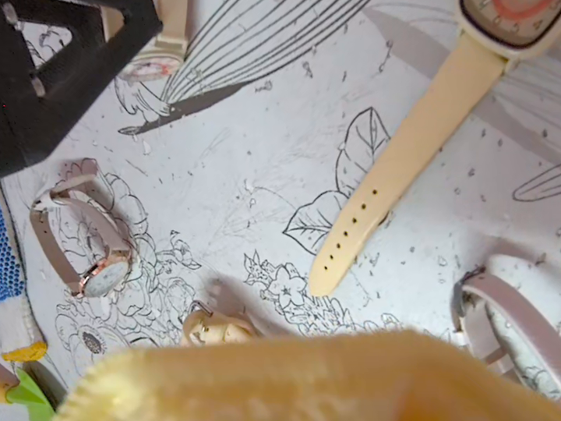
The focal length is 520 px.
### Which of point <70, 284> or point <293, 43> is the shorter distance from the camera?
The nearer one is point <293, 43>.

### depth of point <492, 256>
17.5 centimeters or so.

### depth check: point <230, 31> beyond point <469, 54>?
Yes

